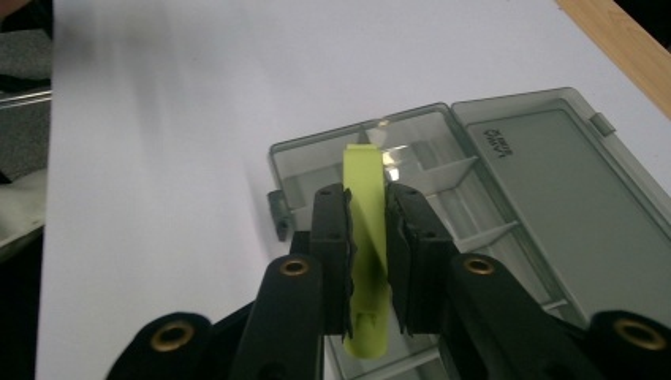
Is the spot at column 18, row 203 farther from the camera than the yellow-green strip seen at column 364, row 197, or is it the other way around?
The spot at column 18, row 203.
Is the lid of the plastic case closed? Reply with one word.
No
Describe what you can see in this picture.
Your black gripper is holding a slim yellow-green object above an open, see-through compartment case on a white surface.
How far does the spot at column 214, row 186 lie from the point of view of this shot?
254 mm.
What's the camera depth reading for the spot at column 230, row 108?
287 mm.
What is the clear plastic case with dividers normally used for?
It is normally used for storing and sorting small items in separate compartments.
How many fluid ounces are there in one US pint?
There are 16 US fluid ounces in one US pint.
